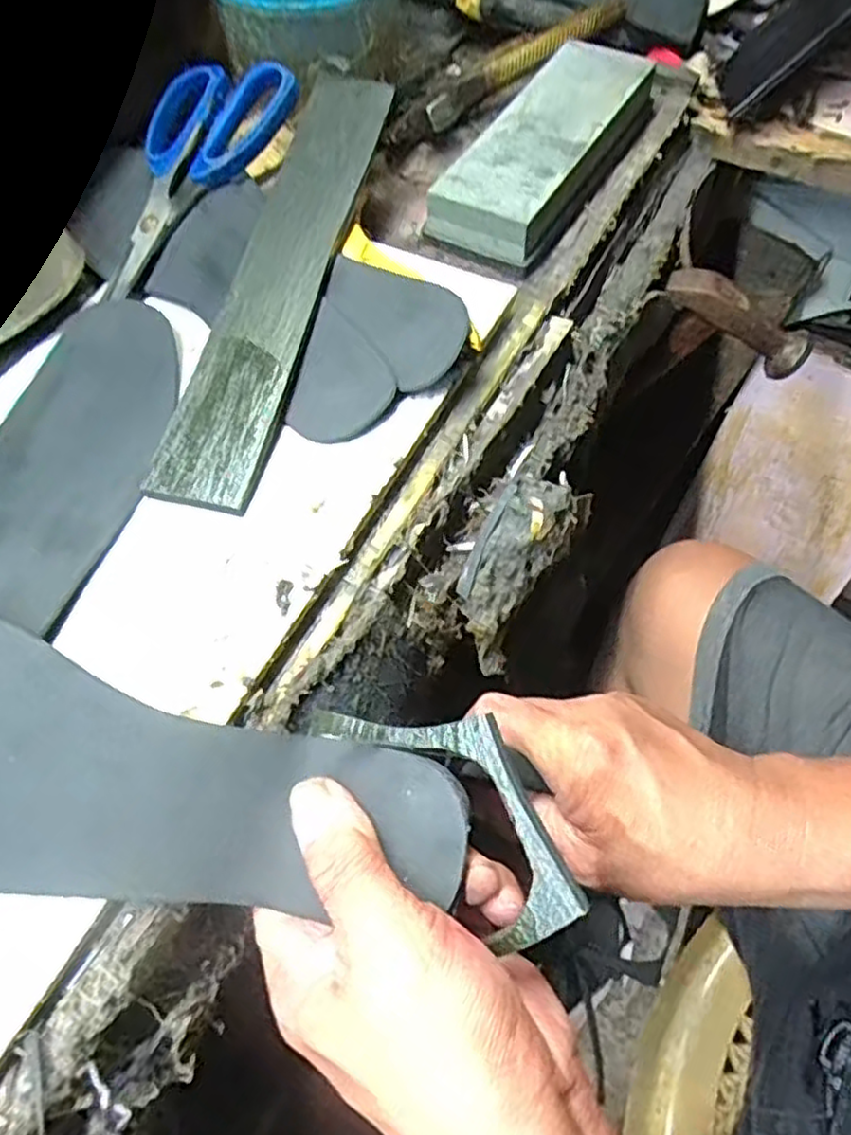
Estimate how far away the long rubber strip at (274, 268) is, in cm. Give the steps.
Edges: (370, 80), (191, 506)
Actual size across the line of sight ≈ 22.5 cm
Size in the image = √((370 − 191)² + (506 − 80)²) = 462 px
Focal length ≈ 720 px
Distance = focal length × actual size ÷ size in the image = 720 × 22.5 ÷ 462 = 35.1 cm
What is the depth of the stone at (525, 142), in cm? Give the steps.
Edges: (617, 50), (463, 254)
Actual size across the line of sight ≈ 14.9 cm
Size in the image = √((617 − 463)² + (254 − 50)²) = 256 px
Distance = focal length × actual size ÷ size in the image = 720 × 14.9 ÷ 256 = 41.9 cm
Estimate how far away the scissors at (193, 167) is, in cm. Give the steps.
Edges: (298, 87), (105, 298)
Actual size across the line of sight ≈ 15.2 cm
Size in the image = √((298 − 105)² + (298 − 87)²) = 286 px
Distance = focal length × actual size ÷ size in the image = 720 × 15.2 ÷ 286 = 38.3 cm
